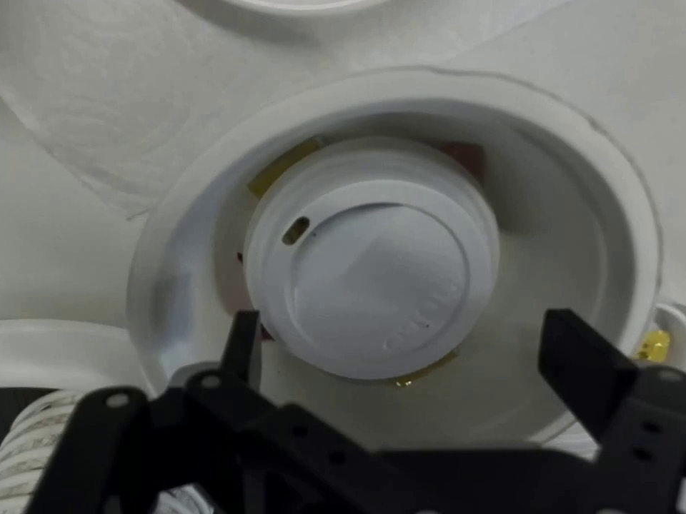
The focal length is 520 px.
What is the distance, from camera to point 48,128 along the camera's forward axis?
0.505ft

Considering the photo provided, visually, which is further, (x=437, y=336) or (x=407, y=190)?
(x=437, y=336)

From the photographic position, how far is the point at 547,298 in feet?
0.60

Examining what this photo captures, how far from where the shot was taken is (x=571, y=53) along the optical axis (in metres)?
0.17

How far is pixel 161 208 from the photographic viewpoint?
5.19 inches

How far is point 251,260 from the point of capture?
0.17 meters

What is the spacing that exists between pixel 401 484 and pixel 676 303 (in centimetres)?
19.1

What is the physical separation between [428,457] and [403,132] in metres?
0.11

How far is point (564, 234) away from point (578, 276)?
0.047 ft

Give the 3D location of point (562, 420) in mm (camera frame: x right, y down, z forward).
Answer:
(72, 54, 178)

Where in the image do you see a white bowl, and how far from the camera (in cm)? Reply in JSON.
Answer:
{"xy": [643, 242], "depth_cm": 14.7}

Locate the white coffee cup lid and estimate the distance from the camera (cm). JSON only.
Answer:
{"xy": [374, 265], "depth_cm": 17.4}

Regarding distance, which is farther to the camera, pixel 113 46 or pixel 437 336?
pixel 437 336

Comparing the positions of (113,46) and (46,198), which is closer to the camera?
(113,46)

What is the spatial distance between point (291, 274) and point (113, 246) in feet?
0.24

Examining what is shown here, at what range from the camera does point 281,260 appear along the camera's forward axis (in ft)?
0.56

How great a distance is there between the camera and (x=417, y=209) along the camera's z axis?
16.6 cm

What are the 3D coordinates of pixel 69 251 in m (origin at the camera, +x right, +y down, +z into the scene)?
(-0.104, -0.002, 0.193)

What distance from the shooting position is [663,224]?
0.677ft
